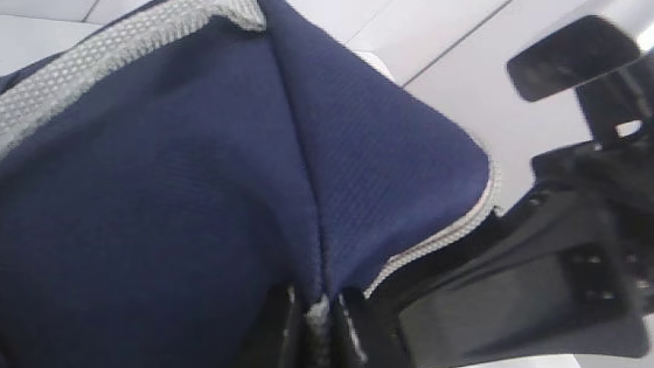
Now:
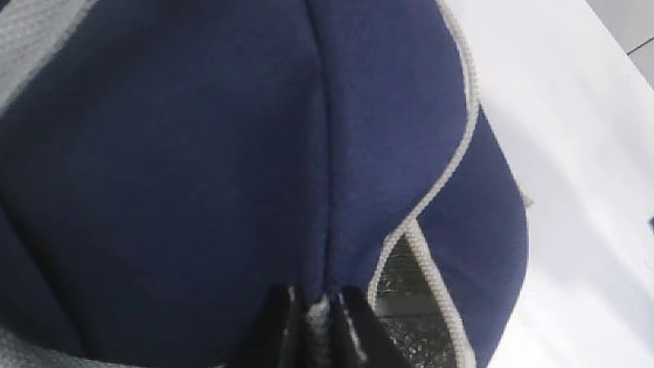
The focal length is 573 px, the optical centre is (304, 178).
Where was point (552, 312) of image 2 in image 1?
out of view
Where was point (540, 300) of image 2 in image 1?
out of view
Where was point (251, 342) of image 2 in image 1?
on the gripper
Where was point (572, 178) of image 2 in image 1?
out of view
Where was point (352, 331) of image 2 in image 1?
on the gripper
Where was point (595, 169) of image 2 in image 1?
out of view
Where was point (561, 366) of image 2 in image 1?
out of view
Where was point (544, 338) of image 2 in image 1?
out of view
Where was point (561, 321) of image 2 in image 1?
out of view
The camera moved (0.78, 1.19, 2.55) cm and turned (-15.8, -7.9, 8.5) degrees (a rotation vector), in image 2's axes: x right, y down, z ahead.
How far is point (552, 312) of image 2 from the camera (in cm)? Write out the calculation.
Same point in image 1: out of view, so can't triangulate
Depth by eye ≈ 43.5 cm
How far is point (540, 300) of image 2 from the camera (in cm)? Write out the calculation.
Same point in image 1: out of view, so can't triangulate
Depth by eye ≈ 43.2 cm
